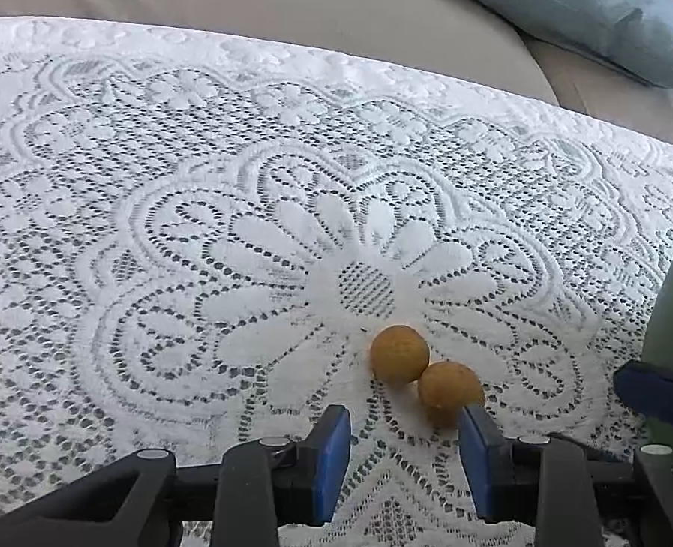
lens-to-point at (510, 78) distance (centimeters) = 56
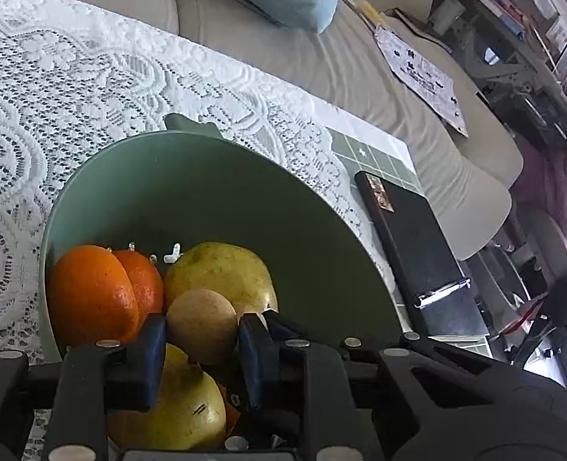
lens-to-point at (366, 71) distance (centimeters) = 81
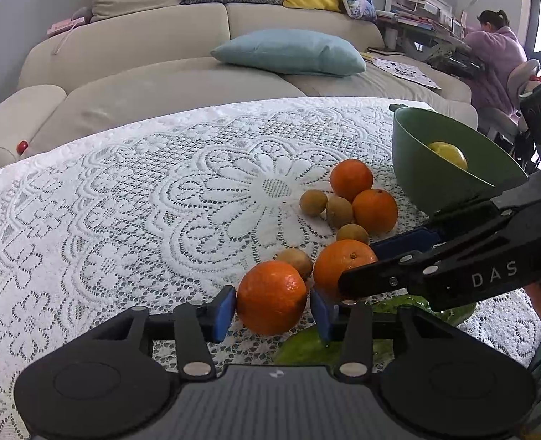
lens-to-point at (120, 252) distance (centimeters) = 20
